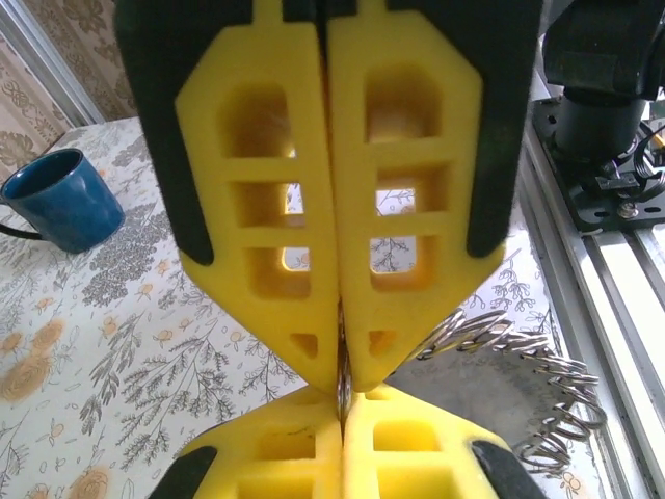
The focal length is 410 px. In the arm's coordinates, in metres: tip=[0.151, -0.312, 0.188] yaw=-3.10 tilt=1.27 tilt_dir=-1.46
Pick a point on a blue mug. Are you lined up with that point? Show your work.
Blue mug: pixel (58, 192)
Going straight down, the gripper lands at: (343, 398)
Offset right in the picture ≈ -0.306 m
Offset up in the picture ≈ 0.286 m
Picture right, in the arm's axes = (cos(yaw), sin(yaw)) = (cos(-3.10), sin(-3.10)) = (-0.999, -0.042)
Picture up, in the arm's axes = (-sin(yaw), cos(yaw)) = (0.042, -0.999)
Move = offset right * picture right + offset up * picture up = -0.306 * (-0.999, -0.042) + 0.286 * (0.042, -0.999) = (0.318, -0.273) m
Target = tip + move = (0.151, -0.312) + (0.318, -0.273) = (0.469, -0.585) m
Distance to move = sqrt(0.318^2 + (-0.273)^2) = 0.419 m
Lined up (within 0.02 m)? 0.419 >= 0.02, so no
